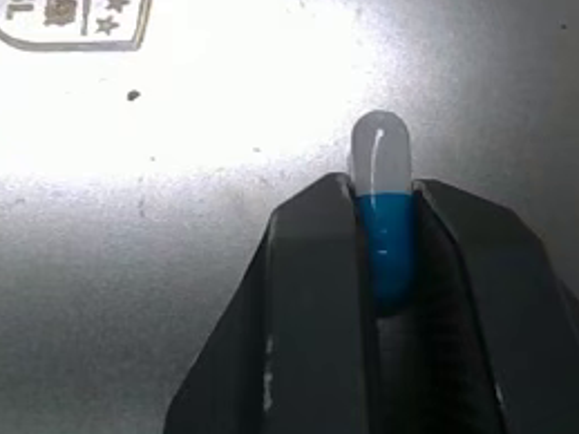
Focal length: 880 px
Between the spot at <146, 74> and the spot at <510, 316>, the one more in the foreground is the spot at <510, 316>.
Comparing the spot at <273, 258> with the spot at <202, 101>, the object at greater depth is the spot at <202, 101>.
Checking the spot at <365, 202> against the spot at <559, 376>, the farther from the camera turns out to be the spot at <365, 202>.
The camera depth at the spot at <115, 112> is 11.3 centimeters.
As the crow flies, the spot at <115, 112> to the spot at <146, 74> is 0.7 centimeters.
The distance separating the spot at <365, 202> and the spot at <273, 258> is roughly 2.2 centimeters.
